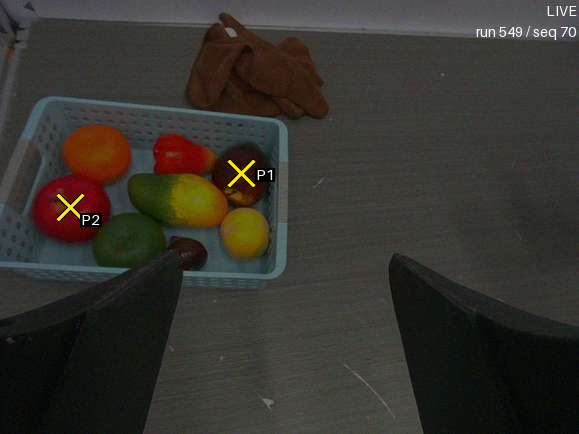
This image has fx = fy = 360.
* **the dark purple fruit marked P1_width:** 6.9 cm
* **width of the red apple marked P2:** 7.6 cm
